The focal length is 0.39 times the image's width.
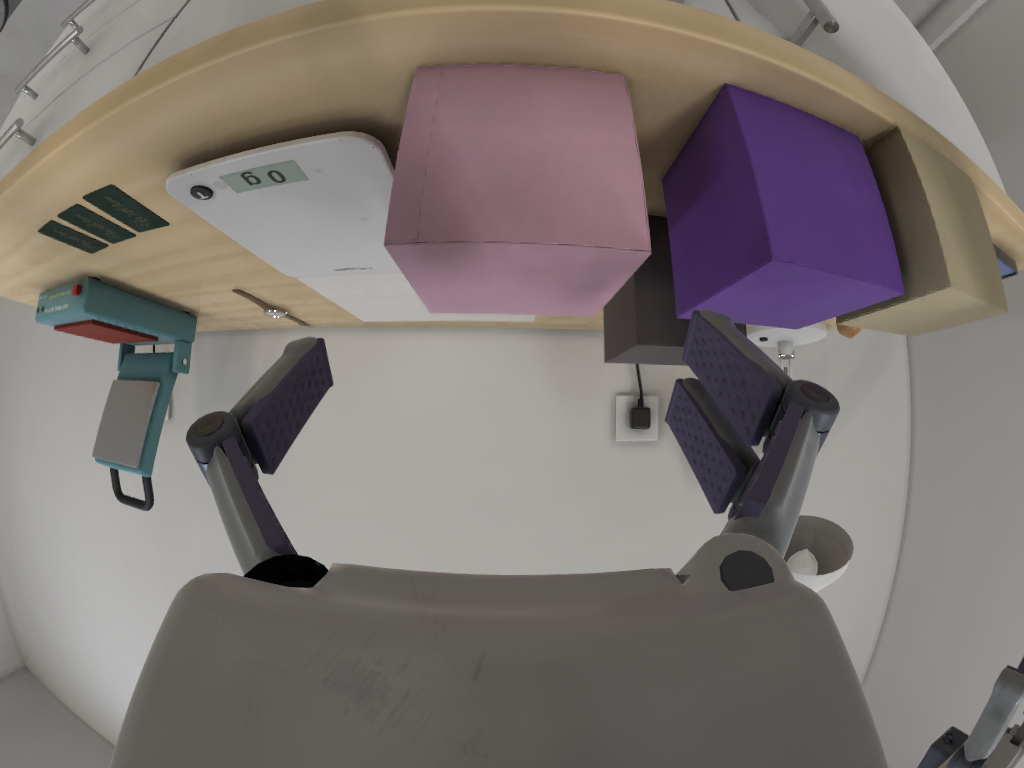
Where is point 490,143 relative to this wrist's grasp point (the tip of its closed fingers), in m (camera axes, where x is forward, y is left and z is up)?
(0.012, 0.006, 0.090)

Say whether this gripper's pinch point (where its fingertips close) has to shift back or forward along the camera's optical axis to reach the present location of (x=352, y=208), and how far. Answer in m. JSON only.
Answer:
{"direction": "forward", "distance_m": 0.122}

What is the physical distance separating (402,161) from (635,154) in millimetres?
96

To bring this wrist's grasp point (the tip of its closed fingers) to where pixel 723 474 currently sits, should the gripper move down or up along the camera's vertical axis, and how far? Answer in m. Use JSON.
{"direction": "down", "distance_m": 0.032}

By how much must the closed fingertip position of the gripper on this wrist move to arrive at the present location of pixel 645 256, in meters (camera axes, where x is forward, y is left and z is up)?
(0.012, -0.053, 0.042)

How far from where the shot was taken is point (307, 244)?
305mm

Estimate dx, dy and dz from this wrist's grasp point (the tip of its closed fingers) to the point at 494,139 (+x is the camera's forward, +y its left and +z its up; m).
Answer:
(0.012, 0.004, 0.092)

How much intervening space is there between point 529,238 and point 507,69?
94 mm

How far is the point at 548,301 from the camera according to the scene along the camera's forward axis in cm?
20.9

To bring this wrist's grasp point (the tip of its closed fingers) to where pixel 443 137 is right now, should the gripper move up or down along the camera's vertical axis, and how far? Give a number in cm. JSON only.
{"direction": "up", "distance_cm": 9.4}

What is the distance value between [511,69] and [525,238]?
0.09 m

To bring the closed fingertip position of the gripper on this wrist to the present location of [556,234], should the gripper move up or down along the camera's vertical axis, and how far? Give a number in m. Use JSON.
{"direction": "up", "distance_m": 0.048}

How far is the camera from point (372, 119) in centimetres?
18.2

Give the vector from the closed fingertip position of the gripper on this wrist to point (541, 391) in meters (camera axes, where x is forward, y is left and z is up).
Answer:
(0.586, -0.055, -0.020)

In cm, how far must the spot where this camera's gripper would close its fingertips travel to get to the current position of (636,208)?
8.0

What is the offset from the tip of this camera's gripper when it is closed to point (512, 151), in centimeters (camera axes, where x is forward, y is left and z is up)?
(1.1, -0.3, 8.6)

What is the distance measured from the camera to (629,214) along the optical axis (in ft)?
0.46

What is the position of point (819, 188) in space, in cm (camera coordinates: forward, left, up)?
(13.5, -14.5, 9.2)

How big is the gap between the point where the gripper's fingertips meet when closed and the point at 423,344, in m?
0.61

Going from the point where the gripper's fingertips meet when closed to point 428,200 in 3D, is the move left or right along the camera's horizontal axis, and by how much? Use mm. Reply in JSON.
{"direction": "left", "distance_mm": 29}
